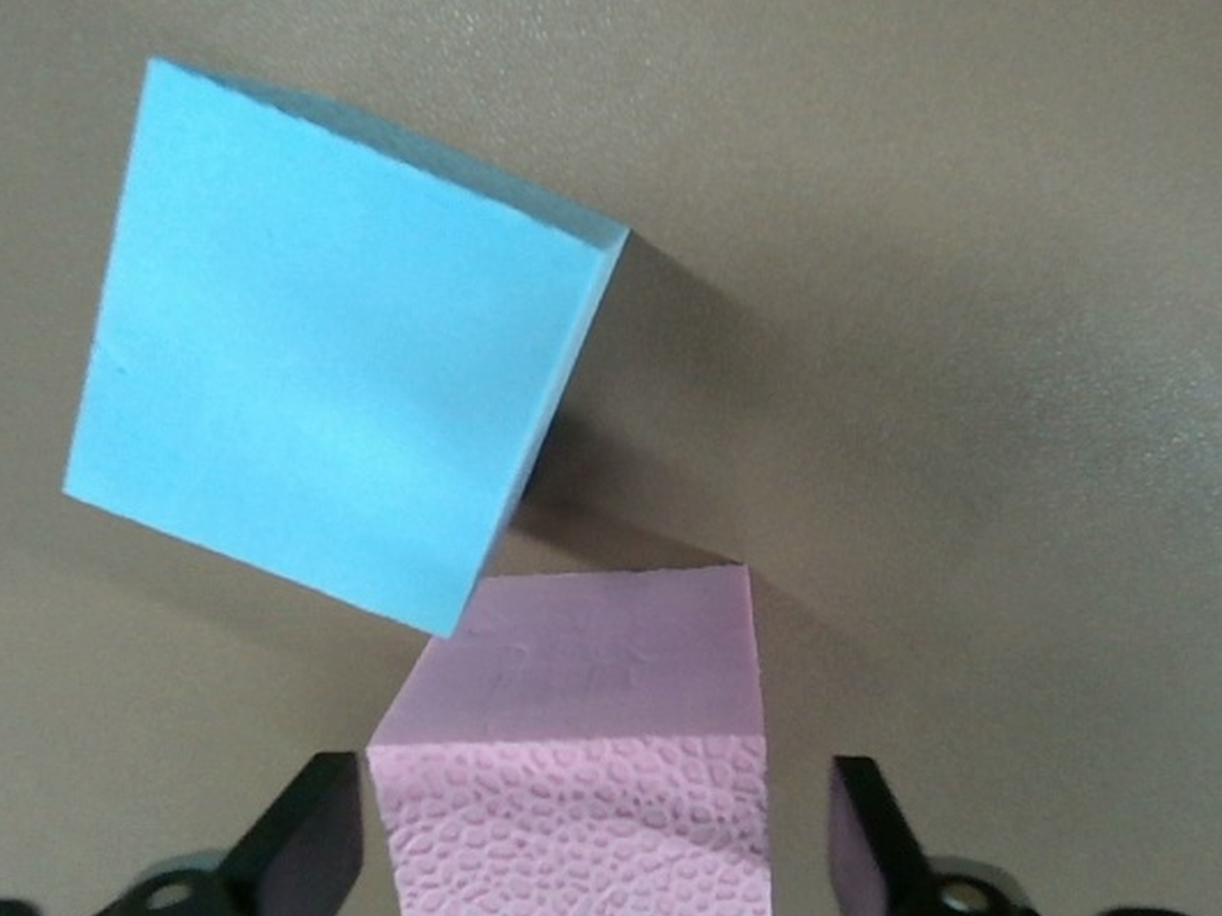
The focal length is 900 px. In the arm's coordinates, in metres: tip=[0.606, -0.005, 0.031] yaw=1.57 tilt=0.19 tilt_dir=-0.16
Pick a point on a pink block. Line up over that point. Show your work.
Pink block: at (567, 753)
Going straight down, the gripper lands at: (593, 814)
Error right in the image ~ 0.000 m
Error up in the image ~ 0.028 m
Image right, in the arm's axes = (cos(yaw), sin(yaw)) = (cos(1.57), sin(1.57)) = (0.001, 1.000)
Image up, in the arm's axes = (-sin(yaw), cos(yaw)) = (-1.000, 0.001)
Move = error right * image right + error up * image up = 0.000 * (0.001, 1.000) + 0.028 * (-1.000, 0.001) = (-0.028, 0.000) m
Target = tip + move = (0.606, -0.005) + (-0.028, 0.000) = (0.578, -0.005) m
Length of the move = sqrt((-0.028)**2 + 0.000**2) = 0.028 m
Lined up before moving (within 0.02 m)? 0.028 >= 0.02, so no
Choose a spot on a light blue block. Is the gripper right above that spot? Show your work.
Light blue block: at (348, 311)
Going straight down, the gripper lands at: (593, 814)
Error right in the image ~ -0.025 m
Error up in the image ~ 0.094 m
Image right, in the arm's axes = (cos(yaw), sin(yaw)) = (cos(1.57), sin(1.57)) = (0.001, 1.000)
Image up, in the arm's axes = (-sin(yaw), cos(yaw)) = (-1.000, 0.001)
Move = error right * image right + error up * image up = -0.025 * (0.001, 1.000) + 0.094 * (-1.000, 0.001) = (-0.094, -0.025) m
Target = tip + move = (0.606, -0.005) + (-0.094, -0.025) = (0.512, -0.030) m
Length of the move = sqrt((-0.094)**2 + (-0.025)**2) = 0.097 m
Lined up (within 0.02 m)? 0.097 >= 0.02, so no
